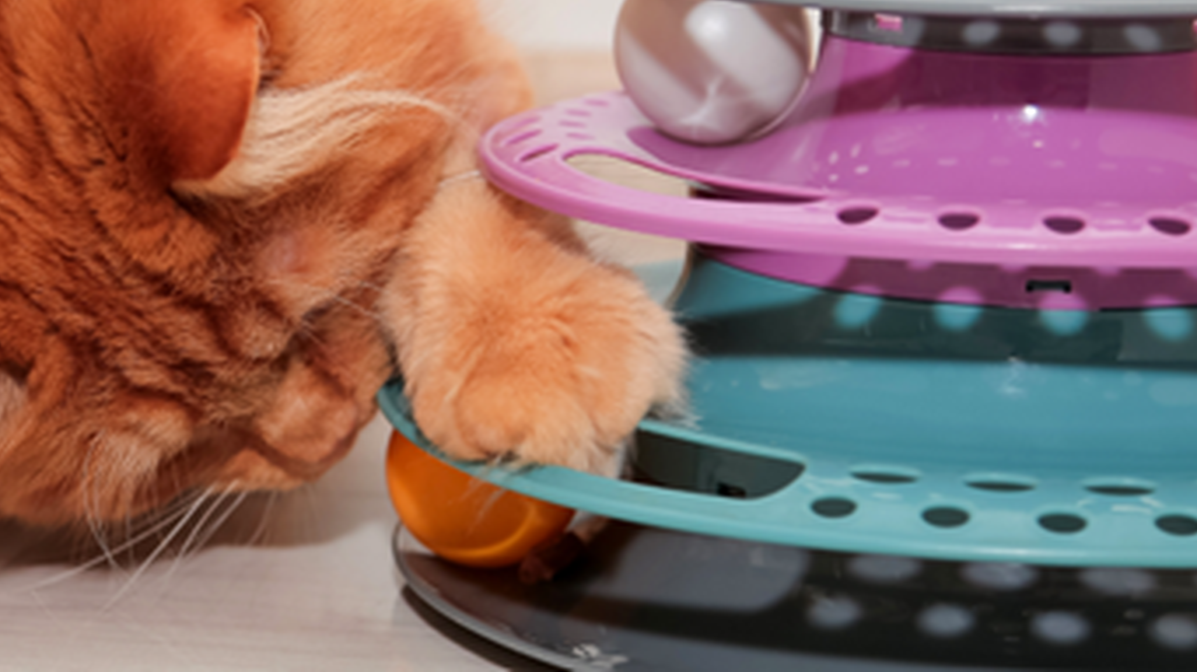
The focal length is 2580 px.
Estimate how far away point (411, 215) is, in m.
0.493
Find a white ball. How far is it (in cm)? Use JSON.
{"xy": [712, 57], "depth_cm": 49.3}
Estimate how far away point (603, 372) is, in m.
0.458
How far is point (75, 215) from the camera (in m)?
0.454
